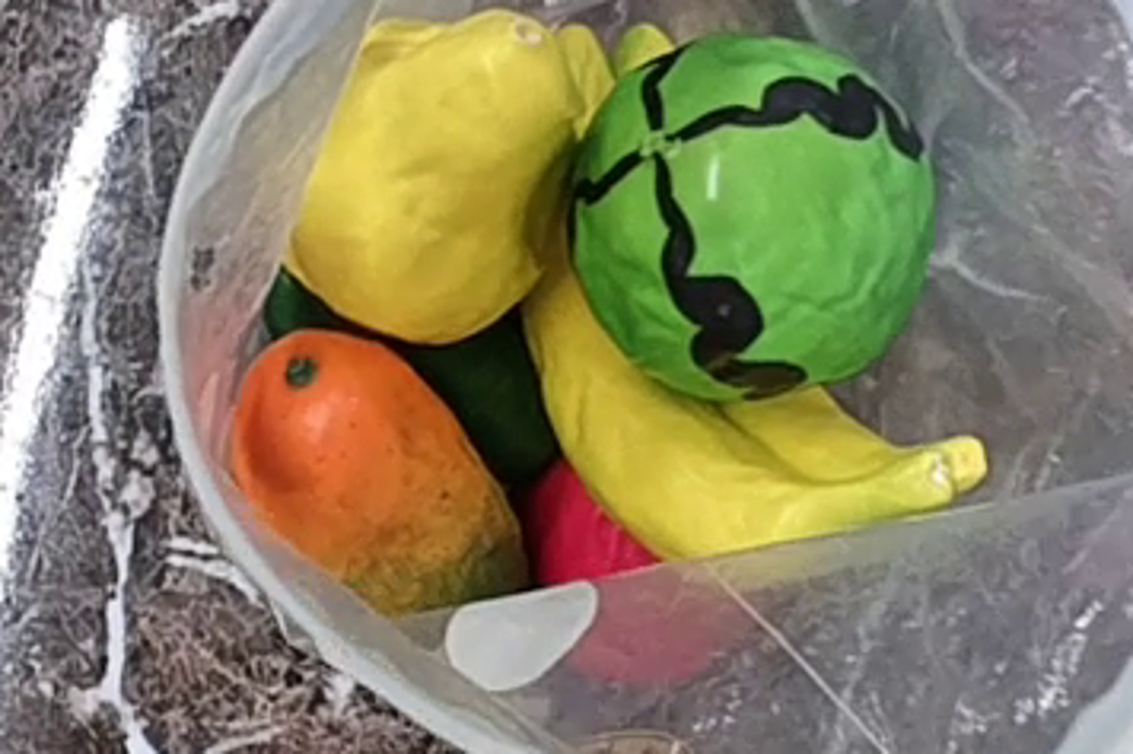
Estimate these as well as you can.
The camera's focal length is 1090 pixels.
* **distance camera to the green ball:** 0.198 metres
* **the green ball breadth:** 0.073 metres
